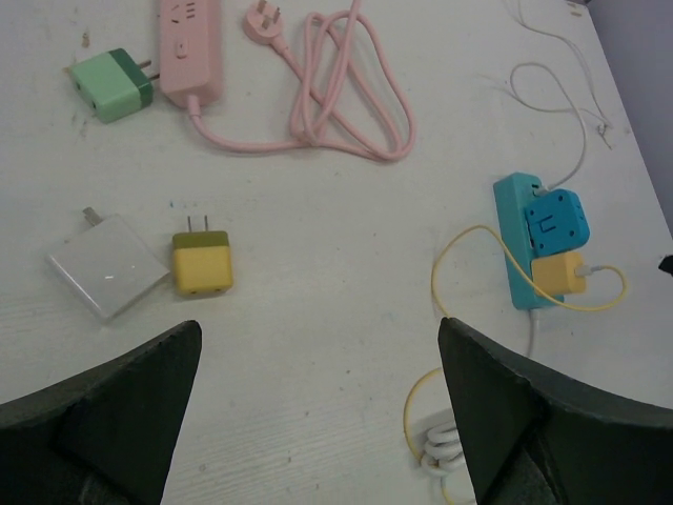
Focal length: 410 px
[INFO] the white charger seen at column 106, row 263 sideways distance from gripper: left 15.1 centimeters
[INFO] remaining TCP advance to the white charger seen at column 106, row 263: 10.0 centimeters
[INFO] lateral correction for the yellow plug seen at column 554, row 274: right
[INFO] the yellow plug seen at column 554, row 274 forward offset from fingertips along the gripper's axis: 18.1 centimeters
